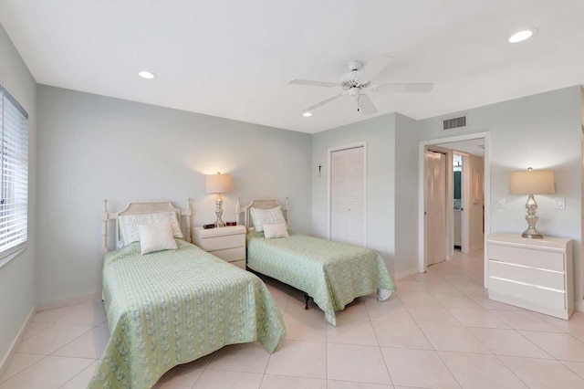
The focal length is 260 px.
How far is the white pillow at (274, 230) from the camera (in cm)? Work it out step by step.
Opposite edges: (263, 231), (287, 230)
Actual span: about 35.9 cm
Apparent span = sqrt((287 - 263)^2 + (231 - 230)^2) = 24 px
Depth = focal length * actual span / apparent span = 260 * 35.9 / 24 = 388.9 cm
